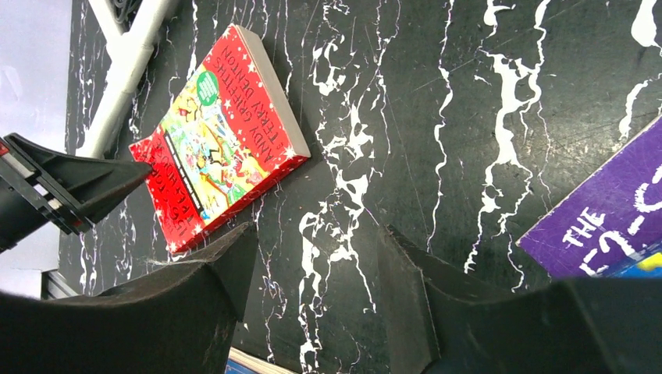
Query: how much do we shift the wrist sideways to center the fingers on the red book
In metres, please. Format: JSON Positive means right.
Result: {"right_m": -0.085}
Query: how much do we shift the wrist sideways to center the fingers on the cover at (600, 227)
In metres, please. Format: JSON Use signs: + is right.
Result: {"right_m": 0.125}
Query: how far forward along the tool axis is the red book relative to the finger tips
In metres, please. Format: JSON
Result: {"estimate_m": 0.140}
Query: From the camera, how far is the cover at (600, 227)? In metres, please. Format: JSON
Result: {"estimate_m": 0.146}
